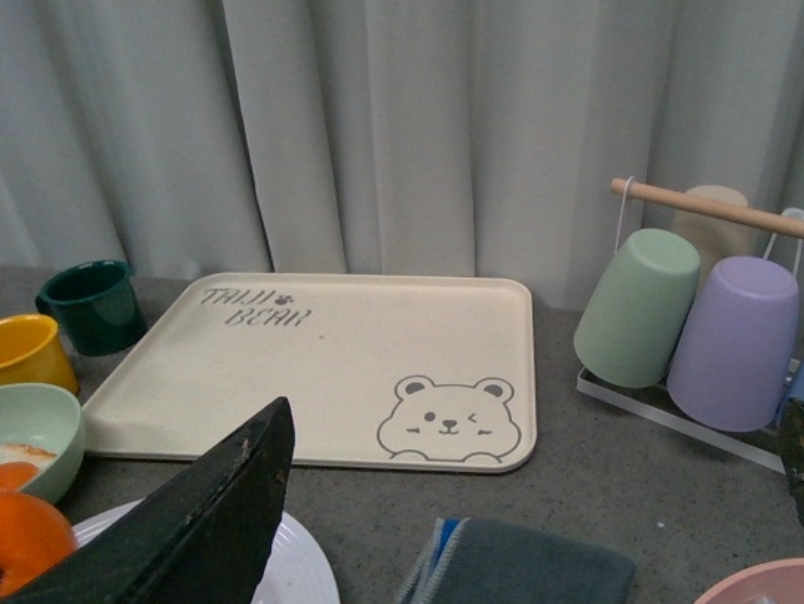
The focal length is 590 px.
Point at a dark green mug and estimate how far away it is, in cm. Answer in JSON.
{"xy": [91, 299], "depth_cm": 53.5}
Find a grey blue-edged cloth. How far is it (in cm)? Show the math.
Pixel: (482, 573)
Edges: (411, 573), (632, 573)
Size in pixels = 632 - 411 = 221 px
Real size ≈ 13.6 cm
Depth = focal length · real size / size in pixels = 590 · 13.6 / 221 = 36.3 cm
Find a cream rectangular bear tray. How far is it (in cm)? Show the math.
Pixel: (401, 370)
Edges: (118, 366), (532, 376)
Size in pixels = √((532 - 118)² + (376 - 366)²) = 414 px
Real size ≈ 38.1 cm
Depth = focal length · real size / size in pixels = 590 · 38.1 / 414 = 54.3 cm
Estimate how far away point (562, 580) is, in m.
0.353
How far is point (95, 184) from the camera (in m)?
0.650
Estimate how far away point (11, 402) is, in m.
0.449
